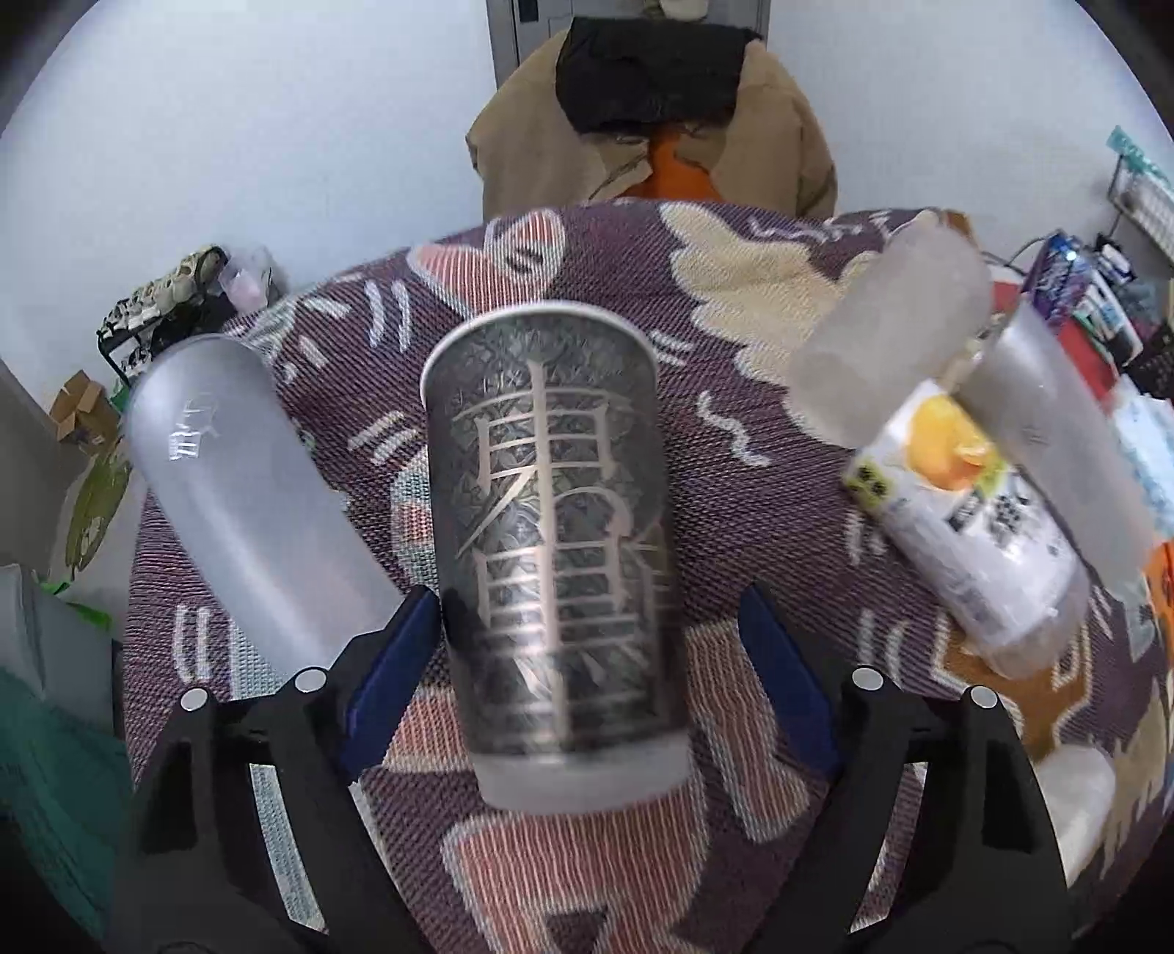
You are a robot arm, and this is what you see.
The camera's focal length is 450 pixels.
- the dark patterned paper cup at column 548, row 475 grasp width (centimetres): 6
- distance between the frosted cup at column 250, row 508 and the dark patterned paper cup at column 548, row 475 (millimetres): 108
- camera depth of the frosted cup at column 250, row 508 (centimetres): 12
